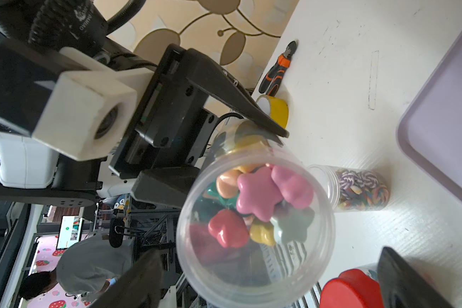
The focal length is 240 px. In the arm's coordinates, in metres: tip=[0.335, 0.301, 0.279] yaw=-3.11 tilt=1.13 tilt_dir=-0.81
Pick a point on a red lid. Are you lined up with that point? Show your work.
Red lid: at (351, 303)
Going straight down, the gripper lands at: (285, 260)
Gap right in the image ≈ -0.072 m, ignoring height (the point only appears right of the landing spot because of the viewpoint)
Gap up in the image ≈ -0.061 m
Image right, in the arm's axes = (cos(yaw), sin(yaw)) = (cos(-3.11), sin(-3.11)) = (-1.000, -0.032)
Image up, in the arm's axes = (-sin(yaw), cos(yaw)) = (0.032, -1.000)
Move = gap right × image right + gap up × image up = -0.072 × (-1.000, -0.032) + (-0.061) × (0.032, -1.000) = (0.070, 0.063) m
Target = tip + move = (0.335, 0.301) + (0.070, 0.063) = (0.405, 0.364) m
Distance to move = √(0.070² + 0.063²) = 0.094 m
Lined up (within 0.02 m)? 0.094 ≥ 0.02, so no
